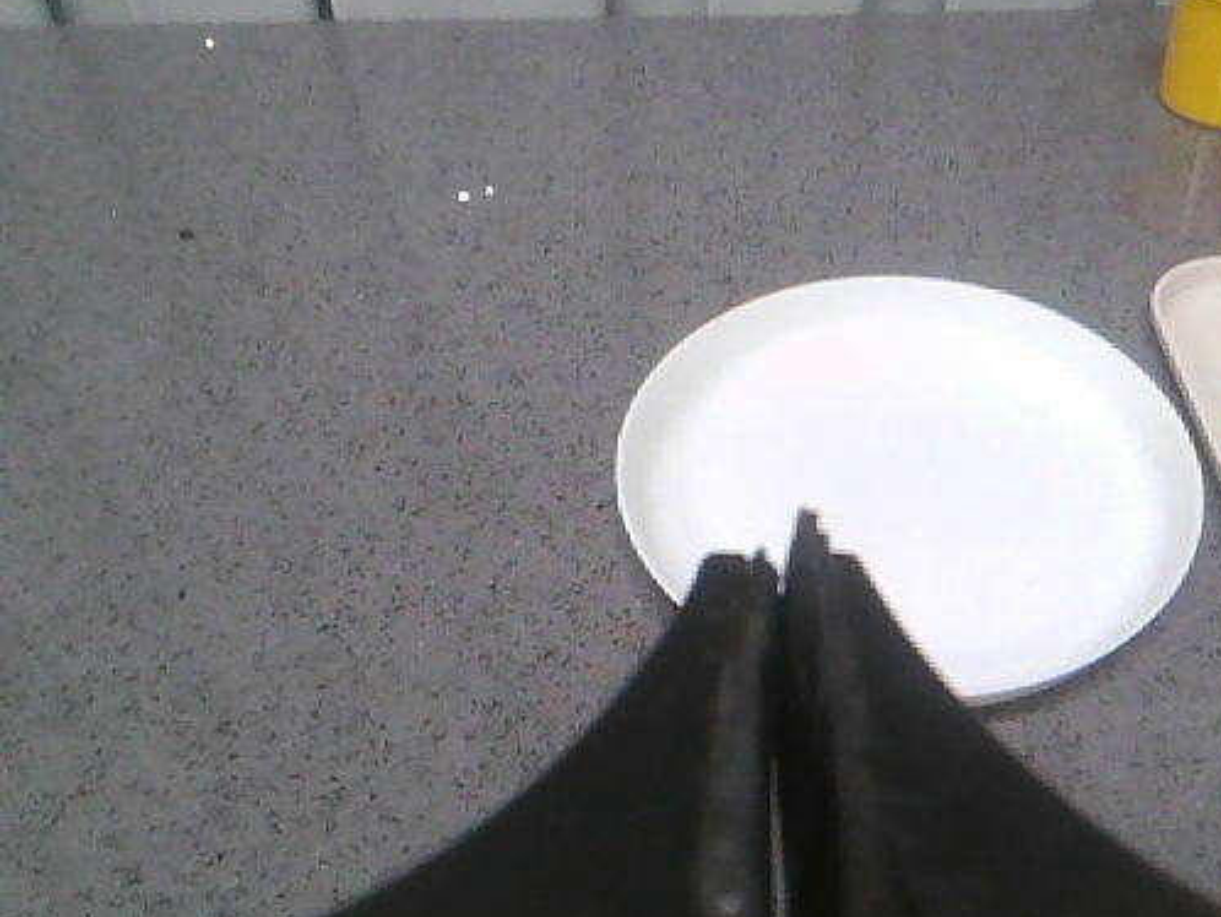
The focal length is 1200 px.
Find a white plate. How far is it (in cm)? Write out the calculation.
Location: (972, 442)
Opposite edges: (649, 379), (1189, 566)
Apparent size = sqrt((1189 - 649)^2 + (566 - 379)^2) = 571 px
Physical size ≈ 18.4 cm
Distance = focal length * physical size / apparent size = 1200 * 18.4 / 571 = 38.7 cm
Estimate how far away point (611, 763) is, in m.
0.08
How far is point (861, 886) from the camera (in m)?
0.07
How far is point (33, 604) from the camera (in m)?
0.37
